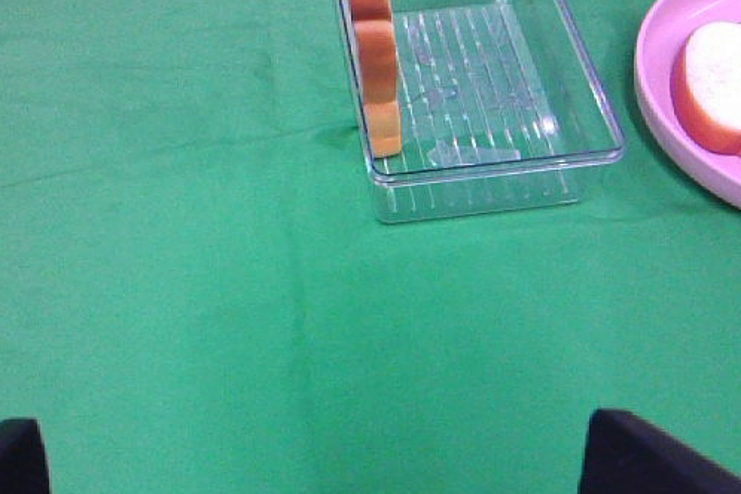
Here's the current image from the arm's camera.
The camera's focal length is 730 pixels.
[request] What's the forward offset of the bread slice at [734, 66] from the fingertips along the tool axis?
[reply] 35.1 cm
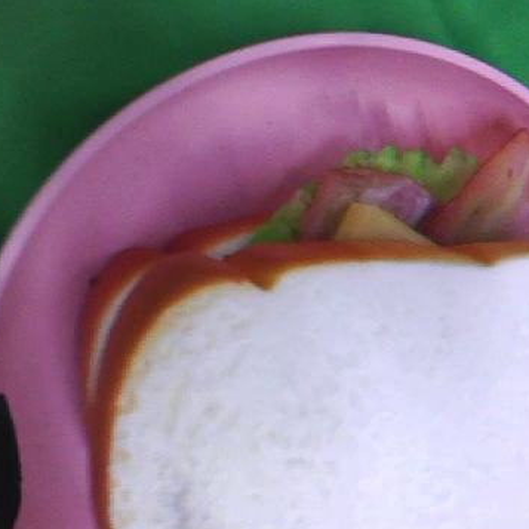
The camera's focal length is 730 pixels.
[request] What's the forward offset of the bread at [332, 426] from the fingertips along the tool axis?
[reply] 4.9 cm
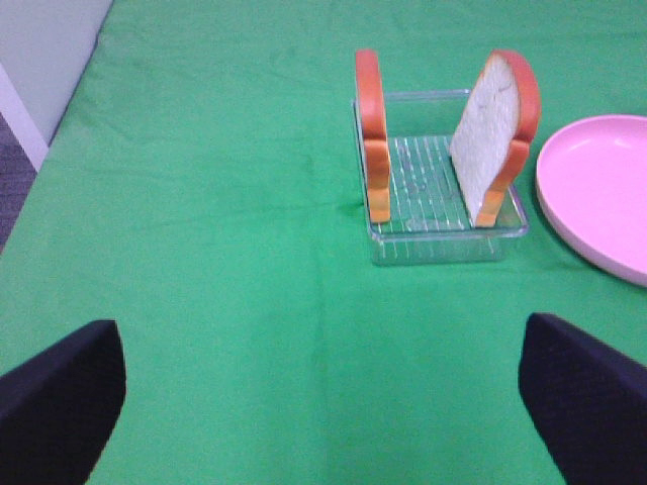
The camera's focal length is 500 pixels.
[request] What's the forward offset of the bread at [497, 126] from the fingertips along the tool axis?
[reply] 32.4 cm
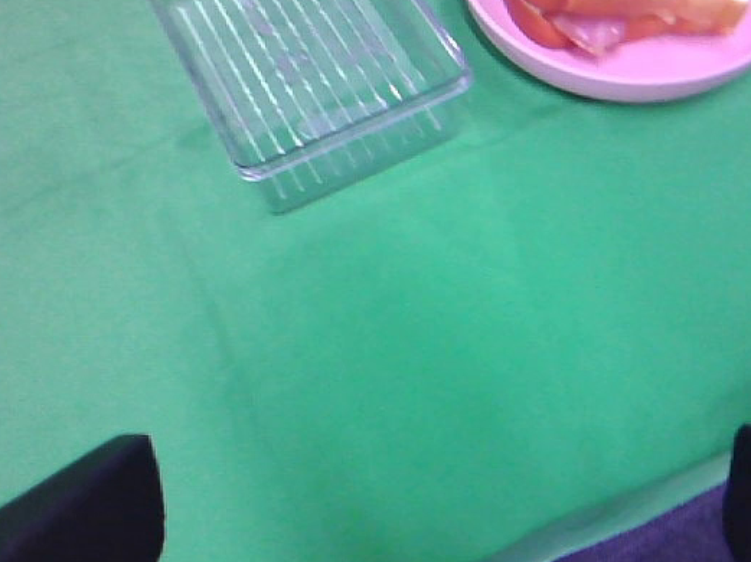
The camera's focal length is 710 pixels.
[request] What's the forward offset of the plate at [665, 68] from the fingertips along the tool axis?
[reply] 34.0 cm
